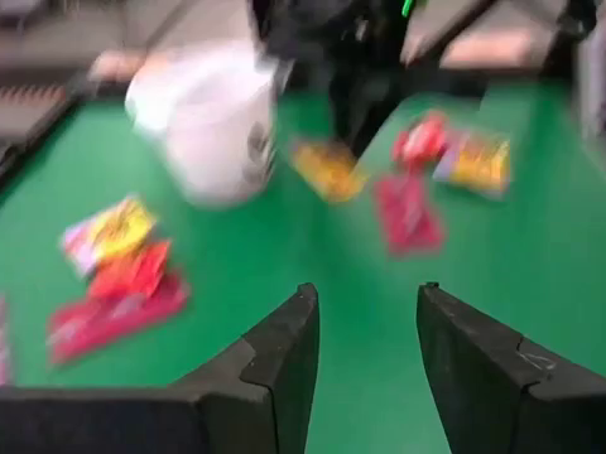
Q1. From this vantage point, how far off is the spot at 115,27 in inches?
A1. 135.1 inches

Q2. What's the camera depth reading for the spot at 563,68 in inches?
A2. 21.4 inches

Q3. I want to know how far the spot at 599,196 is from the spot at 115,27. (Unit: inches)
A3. 152.6 inches

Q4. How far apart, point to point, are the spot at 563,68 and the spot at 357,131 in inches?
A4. 16.3 inches

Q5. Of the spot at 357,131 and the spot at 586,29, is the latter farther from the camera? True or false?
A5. true

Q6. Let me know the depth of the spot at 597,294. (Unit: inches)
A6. 12.9 inches

